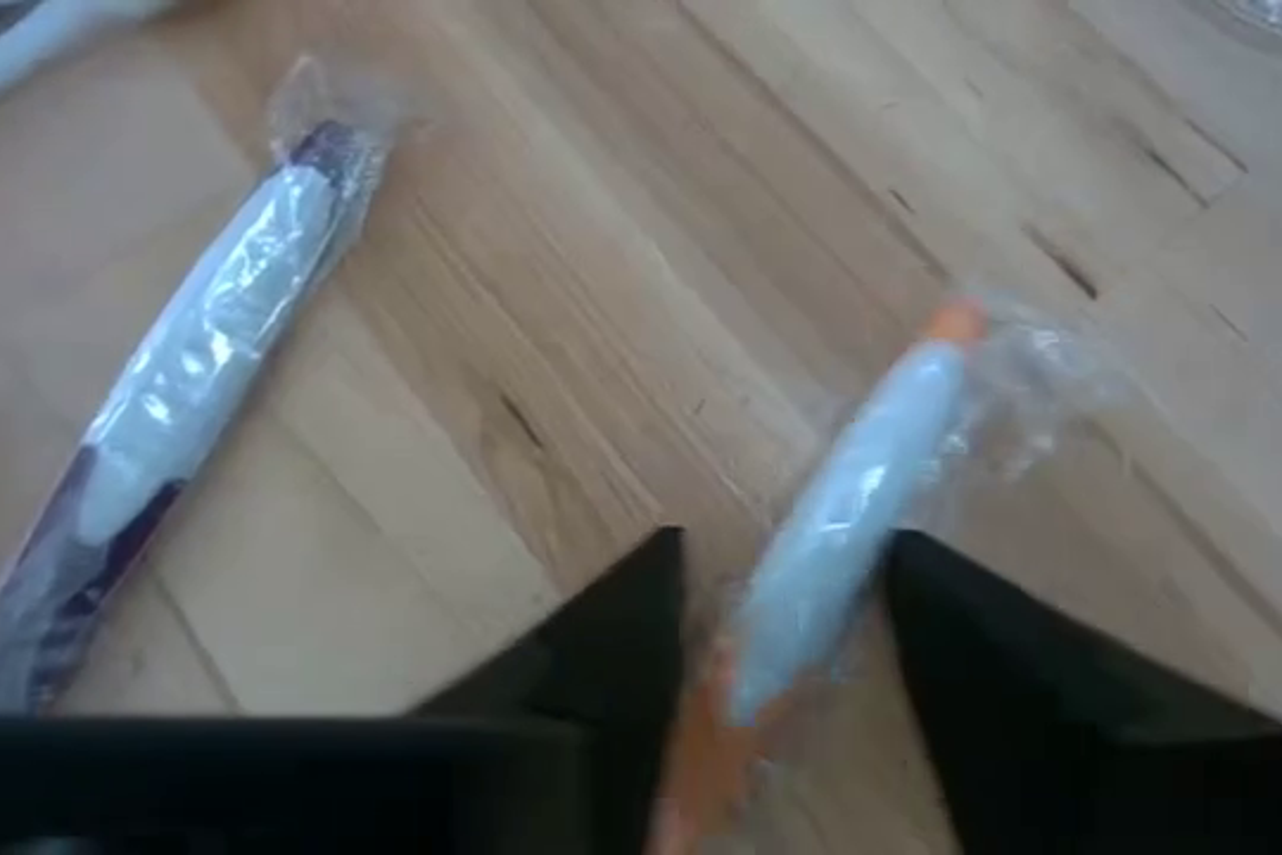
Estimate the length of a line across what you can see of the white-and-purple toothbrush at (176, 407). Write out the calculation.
Real size ≈ 1.3 cm
Edge pixels: (119, 375), (225, 435)
Apparent size = √((225 - 119)² + (435 - 375)²) = 122 px
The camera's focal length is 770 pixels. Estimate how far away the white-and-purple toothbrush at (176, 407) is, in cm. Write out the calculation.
Distance from the camera = focal length · real size / apparent size = 770 · 1.3 / 122 = 8.2 cm
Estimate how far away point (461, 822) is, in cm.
3.7
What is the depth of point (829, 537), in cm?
8.7
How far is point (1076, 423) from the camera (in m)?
0.096
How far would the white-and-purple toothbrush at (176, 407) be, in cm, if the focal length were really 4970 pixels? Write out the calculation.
Distance from the camera = focal length · real size / apparent size = 4970 · 1.3 / 122 = 53.0 cm
